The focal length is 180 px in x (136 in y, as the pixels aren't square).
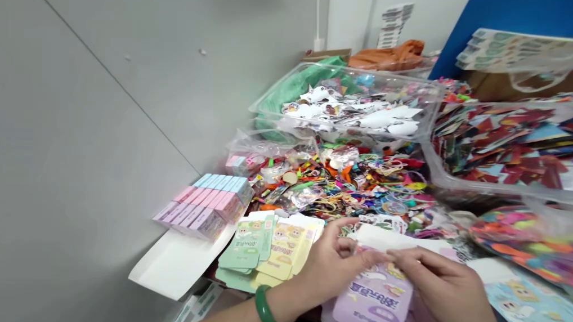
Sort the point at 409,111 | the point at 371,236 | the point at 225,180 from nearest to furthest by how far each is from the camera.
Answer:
the point at 371,236, the point at 225,180, the point at 409,111

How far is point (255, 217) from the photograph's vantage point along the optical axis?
0.385 metres

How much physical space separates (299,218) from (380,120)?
1.291 feet

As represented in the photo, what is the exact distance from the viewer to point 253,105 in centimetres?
54.5

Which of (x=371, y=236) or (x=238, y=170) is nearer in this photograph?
(x=371, y=236)

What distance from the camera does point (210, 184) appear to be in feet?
1.466

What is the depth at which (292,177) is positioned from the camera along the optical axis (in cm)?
45.8

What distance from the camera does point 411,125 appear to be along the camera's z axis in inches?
18.42

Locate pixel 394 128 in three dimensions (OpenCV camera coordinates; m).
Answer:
(0.260, -0.104, 0.475)

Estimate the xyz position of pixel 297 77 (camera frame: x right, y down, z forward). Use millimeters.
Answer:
(30, -372, 639)

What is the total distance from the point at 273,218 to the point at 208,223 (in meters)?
0.141

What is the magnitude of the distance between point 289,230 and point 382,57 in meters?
1.680

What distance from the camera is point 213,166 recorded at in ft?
1.778

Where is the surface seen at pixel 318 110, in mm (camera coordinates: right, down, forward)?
(99, -211, 604)

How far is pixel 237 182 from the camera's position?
445mm

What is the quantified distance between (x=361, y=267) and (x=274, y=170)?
1.342 ft

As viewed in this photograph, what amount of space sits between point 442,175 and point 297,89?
21.17 inches

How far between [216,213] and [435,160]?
1.581ft

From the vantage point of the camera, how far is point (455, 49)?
93.6cm

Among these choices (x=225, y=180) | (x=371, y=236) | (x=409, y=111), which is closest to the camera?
(x=371, y=236)

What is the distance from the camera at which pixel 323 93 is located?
0.634 metres
